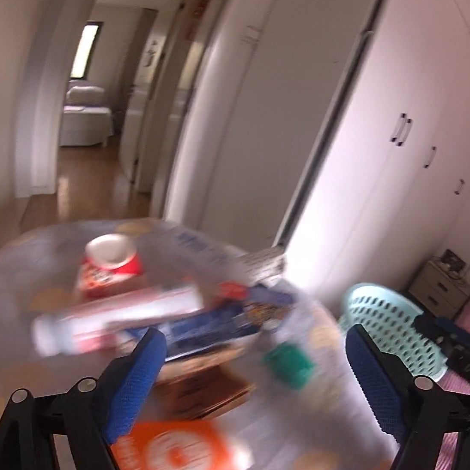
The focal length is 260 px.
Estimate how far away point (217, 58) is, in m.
0.828
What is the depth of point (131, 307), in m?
0.213
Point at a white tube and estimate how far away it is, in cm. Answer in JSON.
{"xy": [114, 319], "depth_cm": 20.3}
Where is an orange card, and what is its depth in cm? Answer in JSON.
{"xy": [176, 461], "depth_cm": 13.2}
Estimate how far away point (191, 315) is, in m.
0.233
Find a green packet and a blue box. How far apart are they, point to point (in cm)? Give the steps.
Green packet: pixel (287, 362), depth: about 26.7 cm
Blue box: pixel (213, 329), depth: about 23.2 cm
Offset across the image: about 8.6 cm
Depth offset = 26.7 - 23.2 = 3.5 cm
Total distance = sqrt(offset across the image^2 + depth offset^2) = sqrt(8.6^2 + 3.5^2) = 9.3 cm
